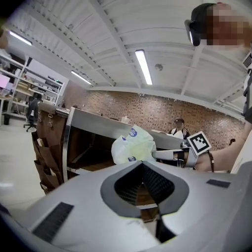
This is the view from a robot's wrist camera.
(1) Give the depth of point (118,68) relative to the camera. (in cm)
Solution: 208.4
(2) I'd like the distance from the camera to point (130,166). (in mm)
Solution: 90
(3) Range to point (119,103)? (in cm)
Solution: 289.3
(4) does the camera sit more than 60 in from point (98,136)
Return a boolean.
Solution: False
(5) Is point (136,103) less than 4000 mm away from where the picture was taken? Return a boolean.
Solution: True
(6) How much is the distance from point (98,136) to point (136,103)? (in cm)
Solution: 226.2
